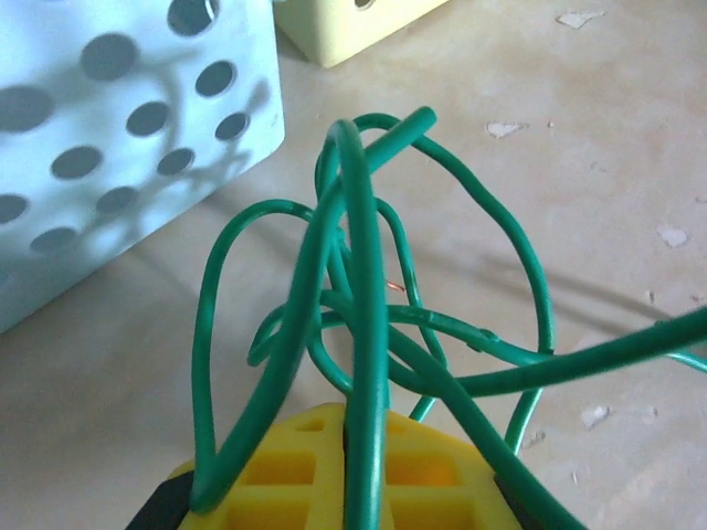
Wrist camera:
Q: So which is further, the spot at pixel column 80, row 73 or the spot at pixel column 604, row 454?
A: The spot at pixel column 604, row 454
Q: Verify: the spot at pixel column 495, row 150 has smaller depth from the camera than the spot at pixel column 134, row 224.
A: No
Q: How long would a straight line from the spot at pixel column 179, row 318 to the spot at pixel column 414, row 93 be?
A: Approximately 93 millimeters
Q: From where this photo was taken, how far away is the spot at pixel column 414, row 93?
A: Approximately 130 millimeters
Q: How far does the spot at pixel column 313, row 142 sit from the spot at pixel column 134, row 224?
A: Approximately 53 millimeters
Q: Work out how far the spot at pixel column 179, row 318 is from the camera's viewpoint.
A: Approximately 107 millimeters
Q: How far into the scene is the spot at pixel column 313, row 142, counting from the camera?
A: Approximately 124 millimeters
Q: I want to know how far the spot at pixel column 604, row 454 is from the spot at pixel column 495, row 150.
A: Approximately 82 millimeters
